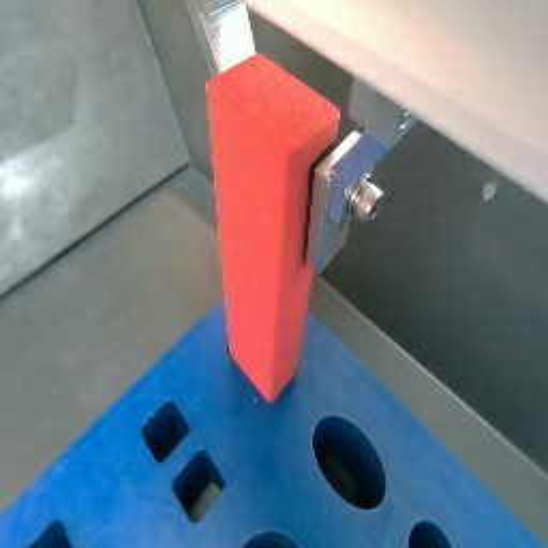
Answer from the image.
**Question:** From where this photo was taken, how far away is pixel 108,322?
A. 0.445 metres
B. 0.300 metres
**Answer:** B. 0.300 metres

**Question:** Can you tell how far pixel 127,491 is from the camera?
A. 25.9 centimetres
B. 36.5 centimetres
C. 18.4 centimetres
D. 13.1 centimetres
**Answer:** C. 18.4 centimetres

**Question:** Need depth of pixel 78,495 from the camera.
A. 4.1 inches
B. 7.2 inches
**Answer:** B. 7.2 inches

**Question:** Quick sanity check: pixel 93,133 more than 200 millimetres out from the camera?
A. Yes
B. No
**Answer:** A. Yes

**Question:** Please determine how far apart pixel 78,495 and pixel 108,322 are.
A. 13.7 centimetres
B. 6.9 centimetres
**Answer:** A. 13.7 centimetres

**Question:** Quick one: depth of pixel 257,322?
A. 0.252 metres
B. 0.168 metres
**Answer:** B. 0.168 metres

